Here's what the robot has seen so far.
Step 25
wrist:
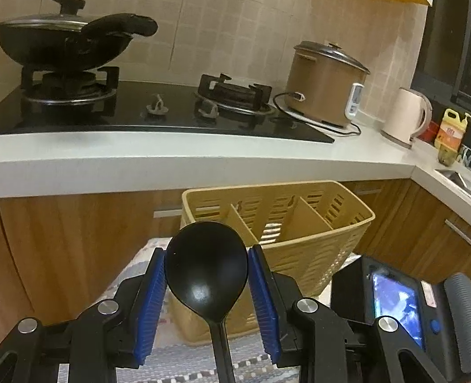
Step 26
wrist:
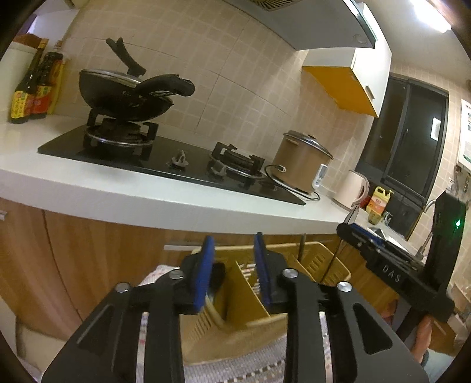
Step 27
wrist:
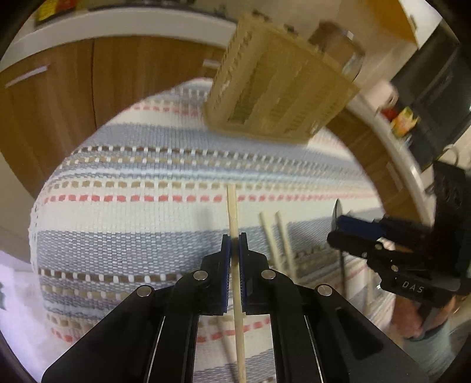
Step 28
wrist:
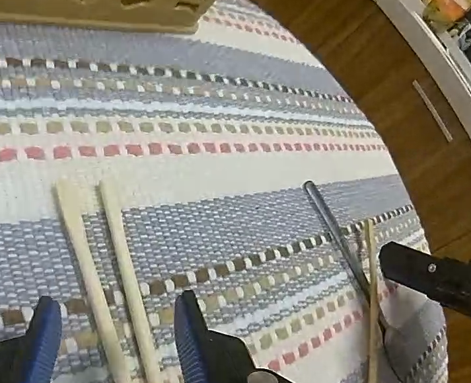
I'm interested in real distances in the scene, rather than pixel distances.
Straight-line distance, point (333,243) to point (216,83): fourteen centimetres.
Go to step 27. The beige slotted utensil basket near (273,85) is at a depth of sixteen centimetres.
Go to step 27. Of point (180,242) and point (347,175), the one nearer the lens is point (180,242).
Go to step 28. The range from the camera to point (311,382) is twenty-one centimetres.
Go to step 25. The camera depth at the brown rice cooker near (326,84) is seventy-eight centimetres.
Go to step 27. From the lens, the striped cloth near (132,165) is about fifteen centimetres away.
